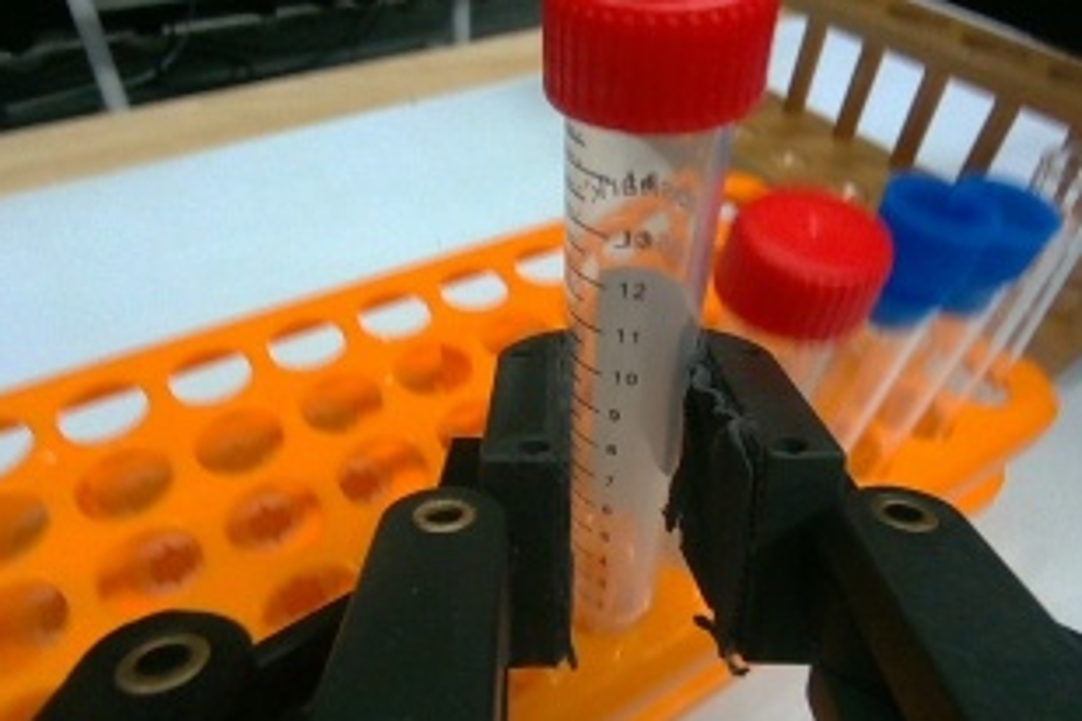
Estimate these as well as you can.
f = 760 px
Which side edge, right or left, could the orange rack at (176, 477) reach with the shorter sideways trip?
left
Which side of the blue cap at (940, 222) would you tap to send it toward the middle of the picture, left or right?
right
